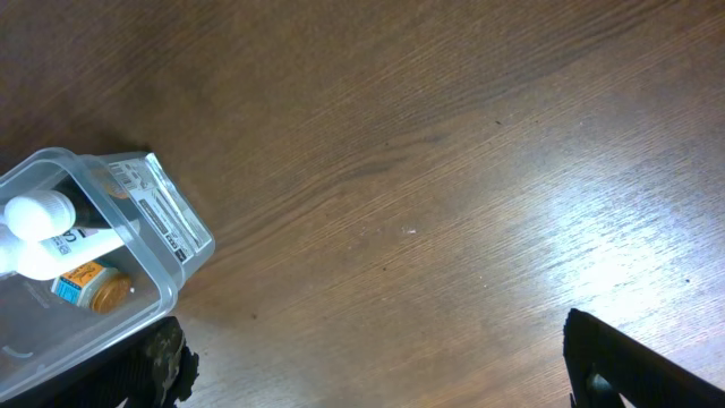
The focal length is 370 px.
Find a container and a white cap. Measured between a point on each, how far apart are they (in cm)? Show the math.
Container: at (53, 333), depth ≈ 39.0 cm
White cap: at (39, 211), depth ≈ 22.3 cm
Gap in the image plane ≈ 18.8 cm
Depth gap = 39.0 − 22.3 = 16.7 cm
Total distance = √(gap in the image plane² + depth gap²) = √(18.8² + 16.7²) = 25.1 cm
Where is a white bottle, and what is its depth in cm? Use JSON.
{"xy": [41, 260], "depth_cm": 24.9}
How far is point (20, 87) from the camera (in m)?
0.323
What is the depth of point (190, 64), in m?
0.306
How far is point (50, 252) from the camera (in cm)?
25.0
